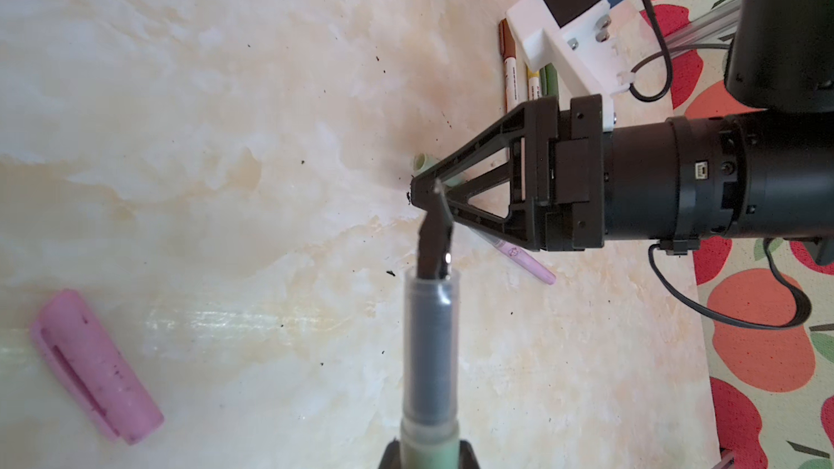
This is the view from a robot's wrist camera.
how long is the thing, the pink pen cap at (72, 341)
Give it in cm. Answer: 5.6 cm
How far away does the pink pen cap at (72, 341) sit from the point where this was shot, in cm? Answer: 13.3 cm
